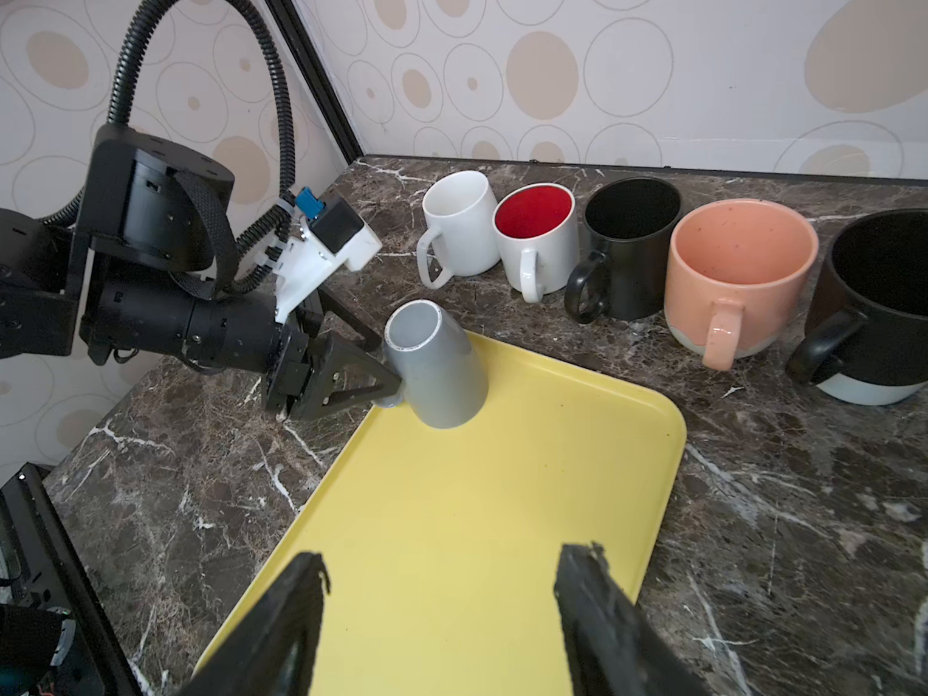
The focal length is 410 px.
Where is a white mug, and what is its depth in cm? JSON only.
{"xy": [463, 259], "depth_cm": 48.8}
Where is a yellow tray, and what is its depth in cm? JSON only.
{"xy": [439, 518], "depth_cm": 34.5}
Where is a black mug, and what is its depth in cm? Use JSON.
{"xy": [633, 211], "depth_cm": 38.9}
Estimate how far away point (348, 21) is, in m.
0.661
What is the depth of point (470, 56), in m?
0.590
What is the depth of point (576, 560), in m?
0.086
